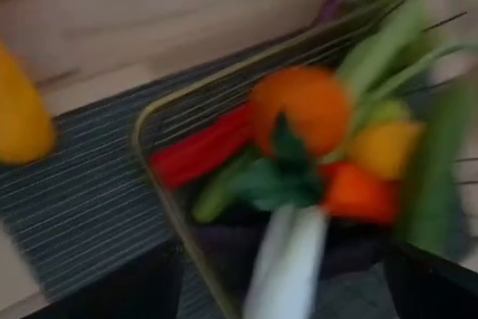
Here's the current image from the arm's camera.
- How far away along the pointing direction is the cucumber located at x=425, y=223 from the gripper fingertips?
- 15.7 cm
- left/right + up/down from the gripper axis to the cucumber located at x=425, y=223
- Right: 12.0 cm; down: 6.0 cm
